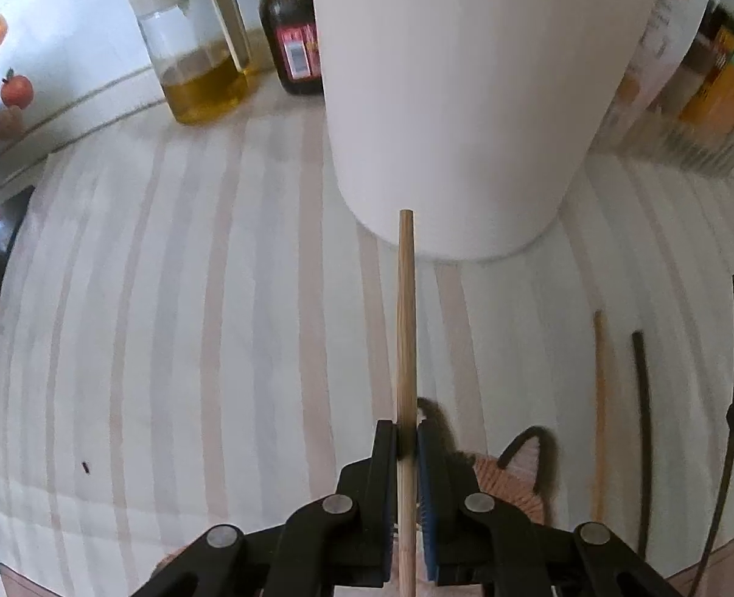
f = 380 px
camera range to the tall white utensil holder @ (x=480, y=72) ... 11 centimeters
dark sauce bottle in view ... Yes
